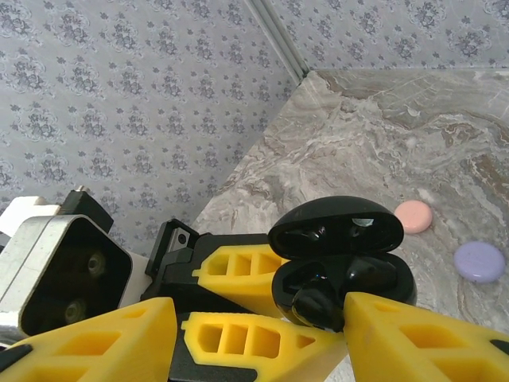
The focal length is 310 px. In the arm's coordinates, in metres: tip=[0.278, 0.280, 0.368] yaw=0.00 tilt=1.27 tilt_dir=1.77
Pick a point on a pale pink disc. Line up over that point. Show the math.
Pale pink disc: pixel (413, 216)
Spot straight below the gripper: (303, 337)
Gap right in the picture ≈ 0.051 m
Gap up in the picture ≈ 0.232 m
Picture right, in the arm's axes = (cos(yaw), sin(yaw)) = (cos(0.00), sin(0.00)) = (1.000, 0.000)
Picture up, in the arm's axes = (-sin(yaw), cos(yaw)) = (0.000, 1.000)
Move = gap right × picture right + gap up × picture up = 0.051 × (1.000, 0.000) + 0.232 × (0.000, 1.000) = (0.051, 0.232) m
New position = tip + move = (0.278, 0.280) + (0.051, 0.232) = (0.329, 0.512) m
Length of the move = √(0.051² + 0.232²) = 0.238 m
Lined up before moving (within 0.02 m)? 0.238 ≥ 0.02, so no
